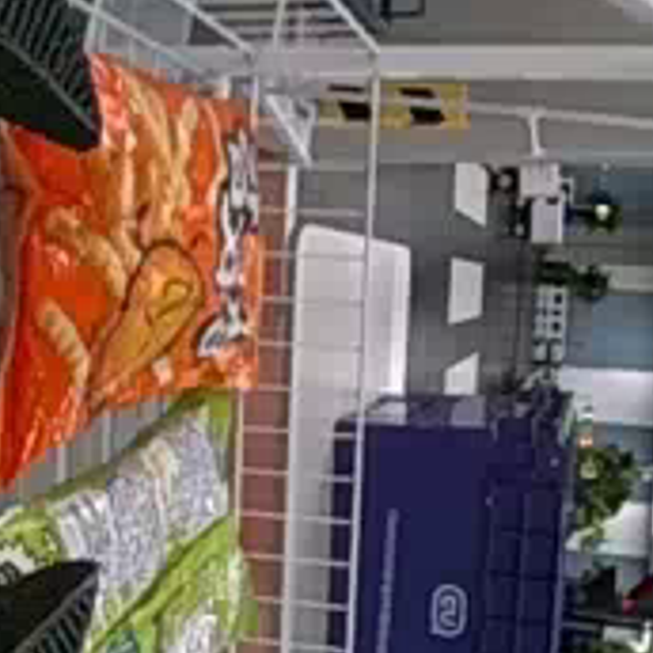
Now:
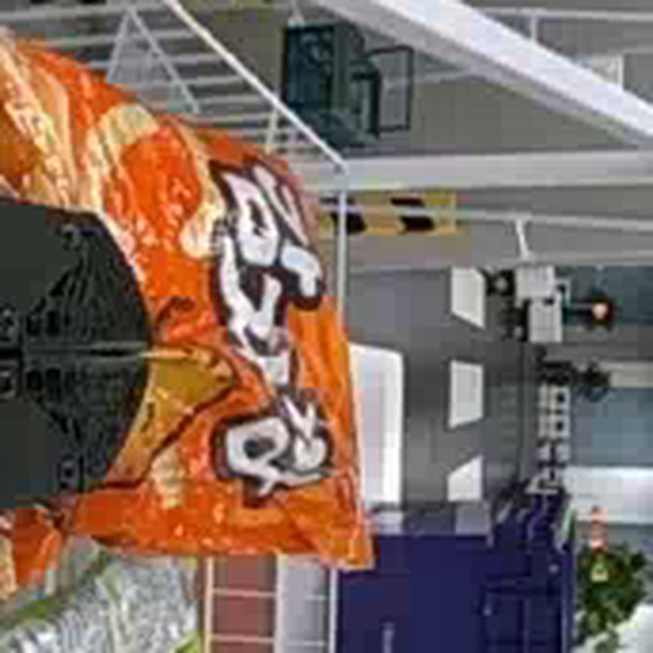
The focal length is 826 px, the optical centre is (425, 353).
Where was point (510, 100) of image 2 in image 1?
out of view
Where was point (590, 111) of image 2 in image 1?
[637, 3]
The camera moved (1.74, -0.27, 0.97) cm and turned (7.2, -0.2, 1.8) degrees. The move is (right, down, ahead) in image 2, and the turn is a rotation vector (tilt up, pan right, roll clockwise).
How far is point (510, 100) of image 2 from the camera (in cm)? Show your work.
Match in image 1: out of view, so can't triangulate
Depth by eye ≈ 214.2 cm
